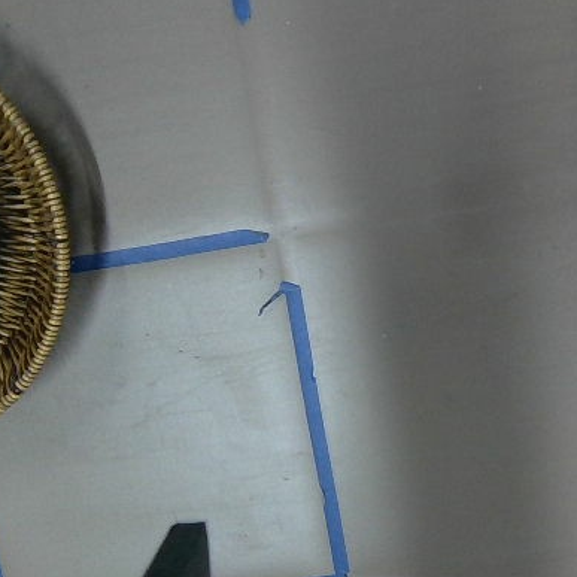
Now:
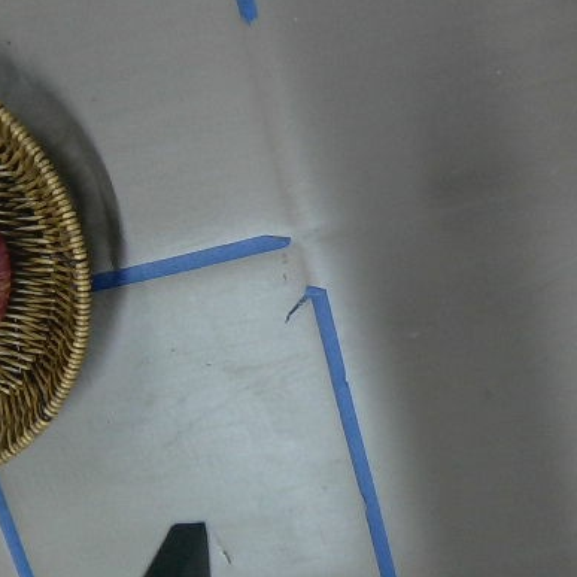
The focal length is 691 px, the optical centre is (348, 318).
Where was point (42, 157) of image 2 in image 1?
[31, 138]
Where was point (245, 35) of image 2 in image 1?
[238, 34]
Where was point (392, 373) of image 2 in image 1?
[359, 371]
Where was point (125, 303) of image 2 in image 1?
[104, 286]
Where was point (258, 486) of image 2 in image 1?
[222, 473]
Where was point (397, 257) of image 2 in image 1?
[371, 259]
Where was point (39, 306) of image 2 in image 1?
[19, 283]
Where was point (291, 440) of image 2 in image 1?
[257, 430]
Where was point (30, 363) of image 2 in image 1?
[6, 337]
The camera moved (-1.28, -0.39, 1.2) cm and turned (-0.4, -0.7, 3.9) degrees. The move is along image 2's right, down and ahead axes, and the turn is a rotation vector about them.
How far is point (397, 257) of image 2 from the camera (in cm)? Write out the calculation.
Same point in image 1: (371, 259)
Lens distortion: small
Without the rotation = (371, 259) rotated by (0.4, 0.7, -3.9) degrees = (375, 252)
Disparity in x = 375 − 397 = -22 px
Pixels from centre = 375 − 348 = 27 px
Depth = (focal length × move right − pixels from centre × move ahead) ÷ disparity = (691 × (-1.28) − 27 × 1.2) ÷ (-22) = (-884.48 − 32.4) ÷ (-22) = -916.88 ÷ (-22) = 41.7 cm
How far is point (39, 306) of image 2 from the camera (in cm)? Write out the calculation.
Same point in image 1: (19, 283)
Lens distortion: small
Without the rotation = (19, 283) rotated by (0.4, 0.7, -3.9) degrees = (27, 300)
Disparity in x = 27 − 39 = -12 px
Pixels from centre = 27 − 348 = -321 px
Depth = (focal length × move right − pixels from centre × move ahead) ÷ disparity = (691 × (-1.28) − (-321) × 1.2) ÷ (-12) = (-884.48 − (-385.2)) ÷ (-12) = -499.28 ÷ (-12) = 41.6 cm
